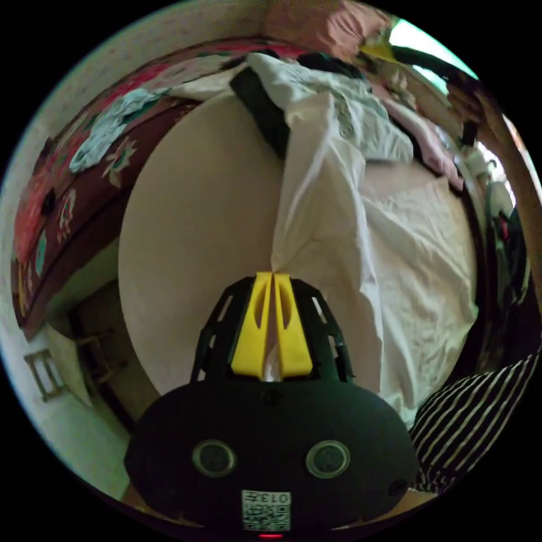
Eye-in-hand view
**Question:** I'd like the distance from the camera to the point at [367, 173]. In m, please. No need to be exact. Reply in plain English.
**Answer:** Looking through the camera, the point at [367, 173] is about 0.20 m away.

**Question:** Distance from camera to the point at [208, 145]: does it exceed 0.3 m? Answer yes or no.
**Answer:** No.

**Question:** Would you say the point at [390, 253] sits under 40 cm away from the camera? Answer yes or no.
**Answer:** Yes.

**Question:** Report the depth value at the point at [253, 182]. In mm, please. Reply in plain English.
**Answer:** The estimated depth of the point at [253, 182] from the camera is 177 mm.

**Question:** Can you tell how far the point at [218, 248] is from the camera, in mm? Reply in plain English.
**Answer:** The z-distance from the camera to the point at [218, 248] is 170 mm.

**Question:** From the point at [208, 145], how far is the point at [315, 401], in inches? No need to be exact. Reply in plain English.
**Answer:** Straight-line distance, the point at [208, 145] to the point at [315, 401]: 11 in.

